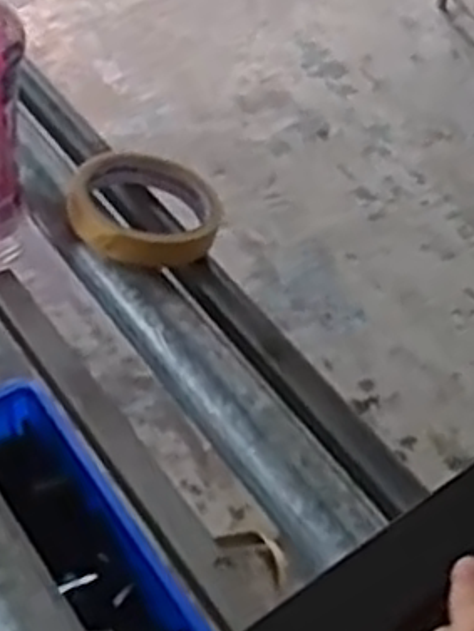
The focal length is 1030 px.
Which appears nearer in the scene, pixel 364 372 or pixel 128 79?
pixel 364 372

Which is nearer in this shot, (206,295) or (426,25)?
(206,295)

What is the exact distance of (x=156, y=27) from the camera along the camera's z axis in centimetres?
243.7

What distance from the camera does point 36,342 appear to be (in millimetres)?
632

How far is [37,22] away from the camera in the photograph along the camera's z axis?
247.6cm

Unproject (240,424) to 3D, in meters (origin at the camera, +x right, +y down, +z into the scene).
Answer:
(0.002, 0.056, 0.550)

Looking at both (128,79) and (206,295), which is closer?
(206,295)

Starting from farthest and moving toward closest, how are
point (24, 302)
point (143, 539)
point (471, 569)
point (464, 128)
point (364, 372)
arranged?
1. point (464, 128)
2. point (364, 372)
3. point (143, 539)
4. point (24, 302)
5. point (471, 569)

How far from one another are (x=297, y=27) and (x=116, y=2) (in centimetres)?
44.7

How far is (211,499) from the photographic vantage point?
1639mm

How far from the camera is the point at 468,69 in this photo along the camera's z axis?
7.744ft

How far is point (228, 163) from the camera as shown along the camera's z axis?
2.18 metres

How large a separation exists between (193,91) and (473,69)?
2.166 feet

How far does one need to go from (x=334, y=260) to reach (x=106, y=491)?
700 millimetres

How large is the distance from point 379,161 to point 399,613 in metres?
1.80

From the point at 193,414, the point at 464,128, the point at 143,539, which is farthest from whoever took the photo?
the point at 464,128

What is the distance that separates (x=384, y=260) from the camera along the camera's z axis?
1.98 m

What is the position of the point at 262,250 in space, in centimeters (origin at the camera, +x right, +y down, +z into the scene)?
(4.7, -12.3, 191.9)

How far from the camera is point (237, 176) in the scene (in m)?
2.14

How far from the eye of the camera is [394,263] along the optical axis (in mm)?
1976

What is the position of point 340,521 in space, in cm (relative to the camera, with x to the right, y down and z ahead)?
(5.1, 9.8, 51.0)

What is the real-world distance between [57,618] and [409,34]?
2207 mm

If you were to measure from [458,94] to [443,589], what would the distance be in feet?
6.56
